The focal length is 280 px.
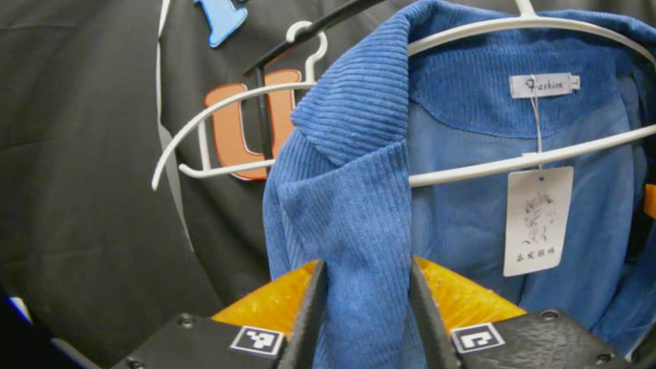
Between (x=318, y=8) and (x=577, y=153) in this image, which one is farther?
(x=318, y=8)

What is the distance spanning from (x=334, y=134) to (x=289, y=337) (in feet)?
0.304

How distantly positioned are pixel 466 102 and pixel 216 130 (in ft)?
2.306

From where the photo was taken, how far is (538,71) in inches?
4.48

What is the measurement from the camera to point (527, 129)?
12.7 cm

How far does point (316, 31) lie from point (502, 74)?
222 millimetres

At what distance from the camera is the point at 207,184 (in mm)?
761

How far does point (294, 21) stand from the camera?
57.9cm

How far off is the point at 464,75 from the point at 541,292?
0.201 m

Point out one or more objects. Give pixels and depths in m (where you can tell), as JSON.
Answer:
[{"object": "paper tag", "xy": [539, 220], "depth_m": 0.139}, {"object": "white hanger", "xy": [549, 25]}, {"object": "blue corduroy jacket", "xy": [369, 188], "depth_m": 0.117}]

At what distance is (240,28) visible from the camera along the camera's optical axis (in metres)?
0.626

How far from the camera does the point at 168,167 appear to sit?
0.779 meters

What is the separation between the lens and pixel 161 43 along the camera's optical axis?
70.3 cm

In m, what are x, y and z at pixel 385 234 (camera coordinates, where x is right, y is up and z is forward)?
(0.024, -0.026, 0.117)

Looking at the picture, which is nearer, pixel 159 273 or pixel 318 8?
pixel 318 8

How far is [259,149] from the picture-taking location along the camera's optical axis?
2.239ft

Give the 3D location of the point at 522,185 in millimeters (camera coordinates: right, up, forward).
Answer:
(116, -6, 137)
